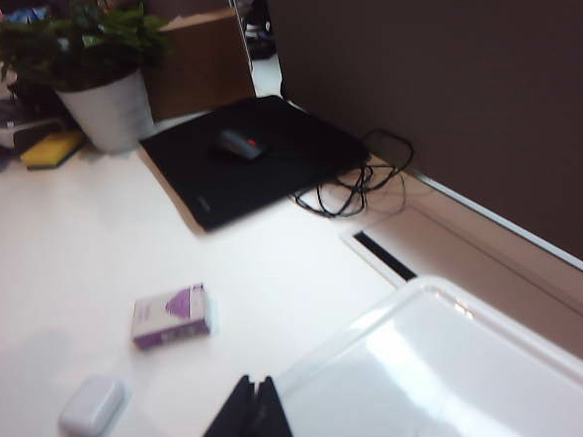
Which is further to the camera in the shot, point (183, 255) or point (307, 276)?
point (183, 255)

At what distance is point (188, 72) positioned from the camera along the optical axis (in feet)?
2.993

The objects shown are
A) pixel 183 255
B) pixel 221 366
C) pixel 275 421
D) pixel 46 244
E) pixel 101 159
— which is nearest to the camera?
pixel 275 421

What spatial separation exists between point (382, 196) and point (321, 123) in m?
0.223

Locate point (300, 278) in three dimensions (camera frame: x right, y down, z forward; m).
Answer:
(0.011, 0.068, 0.508)

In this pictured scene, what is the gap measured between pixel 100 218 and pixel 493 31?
1.900 ft

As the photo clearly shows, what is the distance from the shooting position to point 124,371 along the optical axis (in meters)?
0.452

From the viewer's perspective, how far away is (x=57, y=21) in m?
0.771

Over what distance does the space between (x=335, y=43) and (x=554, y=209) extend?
1.229 feet

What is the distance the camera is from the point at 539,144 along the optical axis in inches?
15.82

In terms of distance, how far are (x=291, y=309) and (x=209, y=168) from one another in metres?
0.318

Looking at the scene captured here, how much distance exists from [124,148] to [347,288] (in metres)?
0.589

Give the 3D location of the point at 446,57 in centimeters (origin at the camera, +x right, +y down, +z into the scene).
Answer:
(15.9, -16.5, 46.0)

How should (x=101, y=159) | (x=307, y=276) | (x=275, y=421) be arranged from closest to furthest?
(x=275, y=421) < (x=307, y=276) < (x=101, y=159)

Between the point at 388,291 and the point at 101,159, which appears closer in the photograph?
the point at 388,291

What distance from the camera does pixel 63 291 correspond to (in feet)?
1.870

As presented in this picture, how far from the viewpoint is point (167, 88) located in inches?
36.00

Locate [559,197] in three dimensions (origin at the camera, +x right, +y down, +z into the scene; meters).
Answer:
(0.244, -0.019, 0.407)

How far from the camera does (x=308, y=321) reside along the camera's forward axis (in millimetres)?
456

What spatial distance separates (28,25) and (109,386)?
2.101ft

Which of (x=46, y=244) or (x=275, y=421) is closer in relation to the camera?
(x=275, y=421)

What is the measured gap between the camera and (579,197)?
0.388 metres

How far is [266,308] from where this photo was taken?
1.581ft
